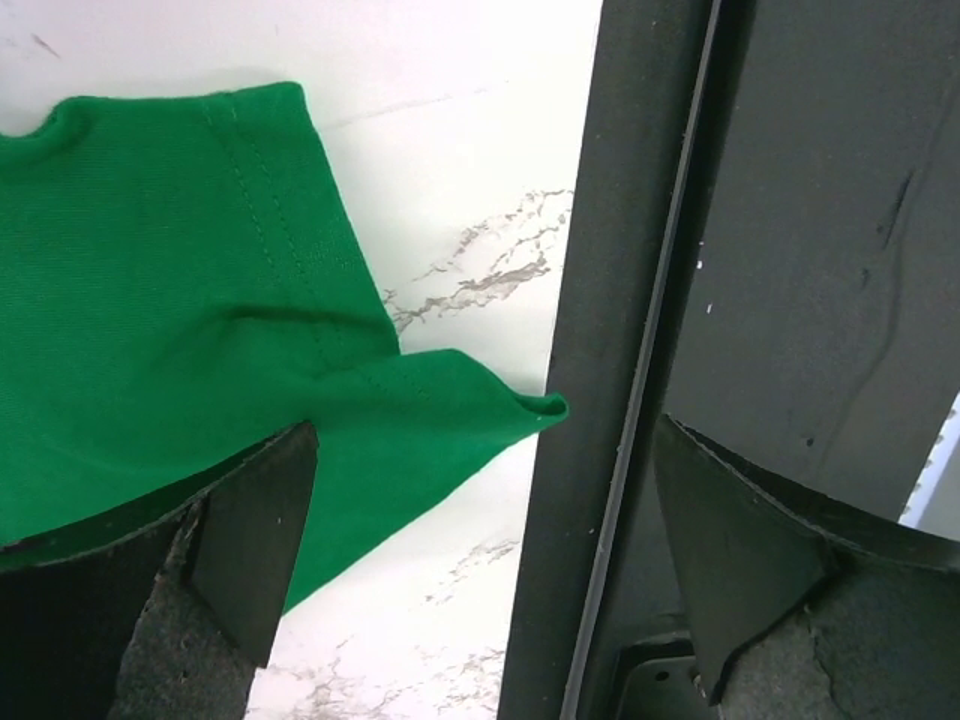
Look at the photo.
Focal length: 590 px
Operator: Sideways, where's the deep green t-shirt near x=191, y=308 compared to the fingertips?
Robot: That's 7 cm to the left.
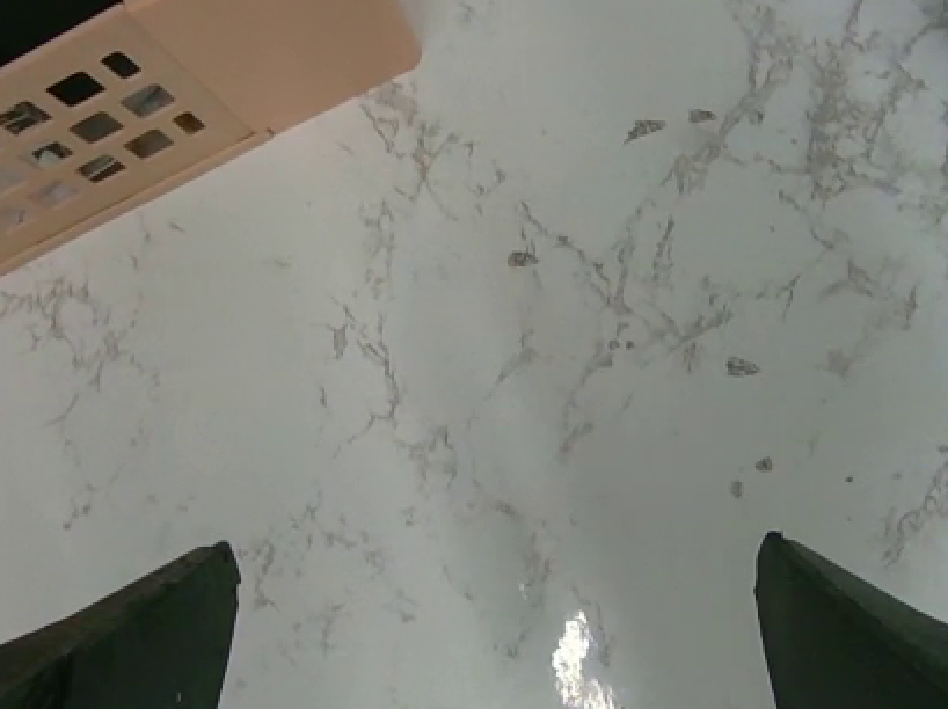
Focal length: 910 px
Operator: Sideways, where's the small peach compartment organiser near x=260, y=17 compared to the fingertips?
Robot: That's 7 cm to the left.
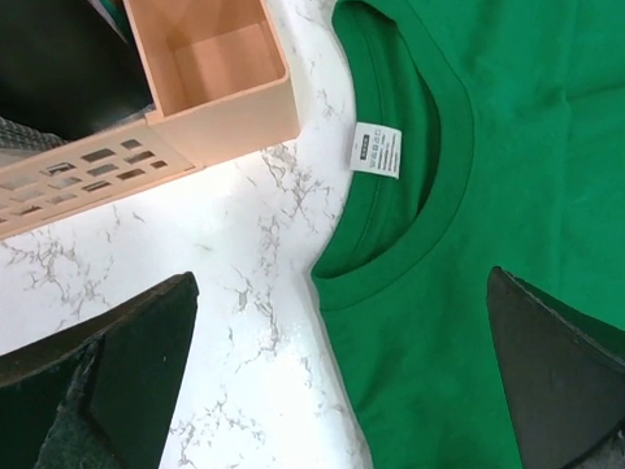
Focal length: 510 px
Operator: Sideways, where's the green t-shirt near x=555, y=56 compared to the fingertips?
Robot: That's 14 cm to the right.
